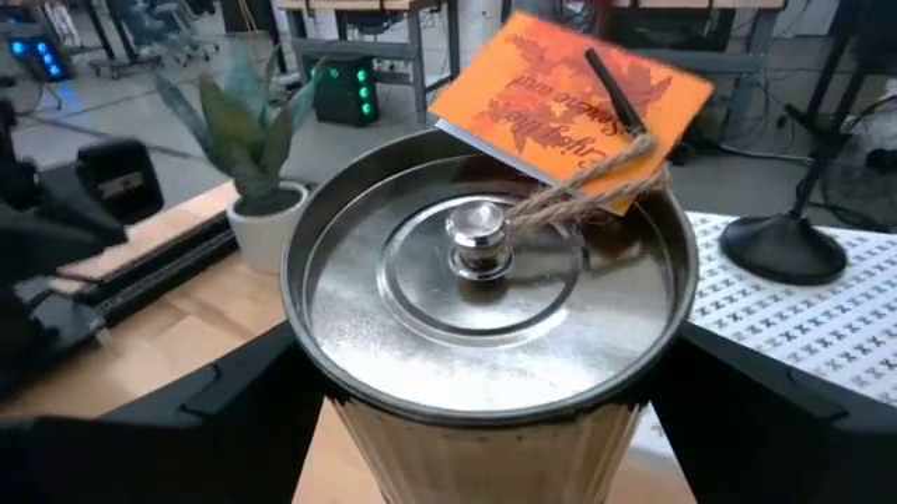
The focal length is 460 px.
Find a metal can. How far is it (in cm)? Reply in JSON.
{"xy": [487, 368], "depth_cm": 7.7}
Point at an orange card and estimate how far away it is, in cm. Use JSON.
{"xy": [524, 105], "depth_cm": 10.5}
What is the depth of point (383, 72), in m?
3.460
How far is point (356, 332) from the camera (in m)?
0.085
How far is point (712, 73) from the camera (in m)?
2.445
